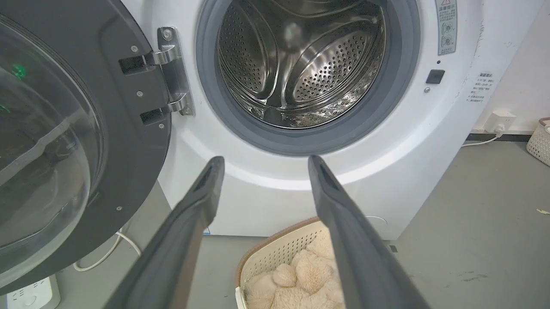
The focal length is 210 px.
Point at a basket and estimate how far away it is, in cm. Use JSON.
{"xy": [273, 253], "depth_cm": 48.8}
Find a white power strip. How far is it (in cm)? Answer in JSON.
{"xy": [46, 291], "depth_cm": 47.9}
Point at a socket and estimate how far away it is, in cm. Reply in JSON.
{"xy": [501, 117], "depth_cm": 88.3}
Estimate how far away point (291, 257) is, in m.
0.541
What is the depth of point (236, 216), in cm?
53.9
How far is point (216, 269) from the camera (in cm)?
55.6
